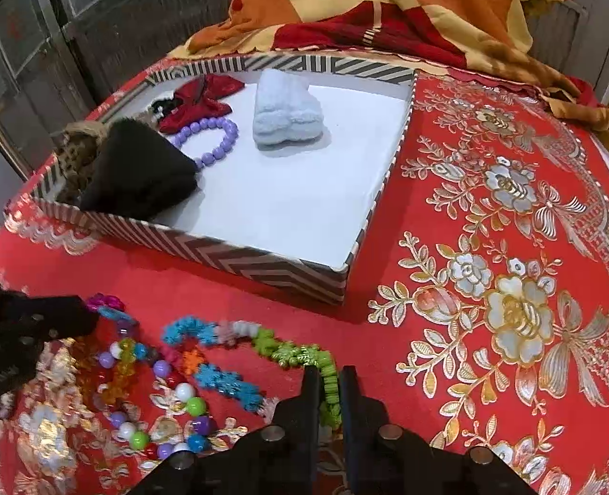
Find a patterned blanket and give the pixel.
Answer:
(367, 5)

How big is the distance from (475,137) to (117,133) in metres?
0.267

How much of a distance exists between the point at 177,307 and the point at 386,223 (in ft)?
0.424

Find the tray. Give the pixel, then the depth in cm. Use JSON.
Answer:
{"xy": [272, 267], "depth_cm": 12.8}

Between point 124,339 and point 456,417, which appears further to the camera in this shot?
point 124,339

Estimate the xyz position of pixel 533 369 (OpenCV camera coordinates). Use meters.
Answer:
(0.120, 0.058, 0.109)

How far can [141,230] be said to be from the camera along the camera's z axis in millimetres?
147

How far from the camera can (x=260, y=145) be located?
221 mm

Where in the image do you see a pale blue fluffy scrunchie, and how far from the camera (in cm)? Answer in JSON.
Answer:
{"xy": [283, 110], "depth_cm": 18.9}

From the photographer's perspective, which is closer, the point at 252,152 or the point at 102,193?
the point at 102,193

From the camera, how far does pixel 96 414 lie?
0.390 ft

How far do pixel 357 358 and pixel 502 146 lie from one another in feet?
0.754

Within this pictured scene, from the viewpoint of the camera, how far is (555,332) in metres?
0.117

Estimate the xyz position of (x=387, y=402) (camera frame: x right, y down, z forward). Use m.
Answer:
(0.037, 0.068, 0.113)

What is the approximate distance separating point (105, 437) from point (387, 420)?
0.500 feet

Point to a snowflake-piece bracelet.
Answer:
[224,382]

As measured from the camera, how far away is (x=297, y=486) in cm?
5.6

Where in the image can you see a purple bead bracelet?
(218,141)

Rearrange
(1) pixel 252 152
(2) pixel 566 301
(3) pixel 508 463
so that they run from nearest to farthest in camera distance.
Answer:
(3) pixel 508 463
(2) pixel 566 301
(1) pixel 252 152

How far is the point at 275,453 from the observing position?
0.065m

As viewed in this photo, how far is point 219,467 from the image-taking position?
6.1cm

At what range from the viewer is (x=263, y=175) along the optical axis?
7.86 inches
